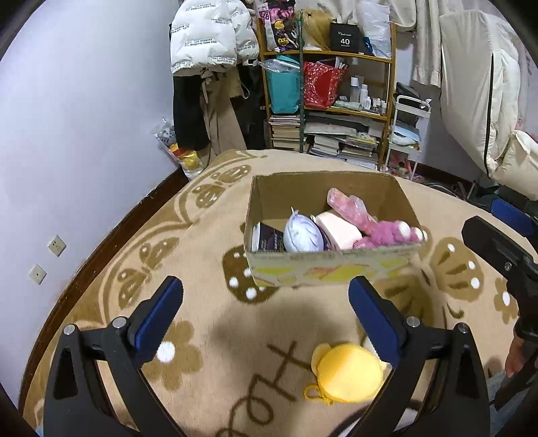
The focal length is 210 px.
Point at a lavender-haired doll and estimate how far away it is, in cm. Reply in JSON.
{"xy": [302, 235], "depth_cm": 24.6}
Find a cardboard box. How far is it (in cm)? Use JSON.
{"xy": [331, 267], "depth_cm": 26.1}
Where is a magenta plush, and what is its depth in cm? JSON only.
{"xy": [386, 232], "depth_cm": 22.9}
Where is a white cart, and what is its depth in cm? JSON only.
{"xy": [407, 134], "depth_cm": 86.0}
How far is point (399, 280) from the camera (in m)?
0.295
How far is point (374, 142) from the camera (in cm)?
100.8
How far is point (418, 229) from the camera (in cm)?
22.7
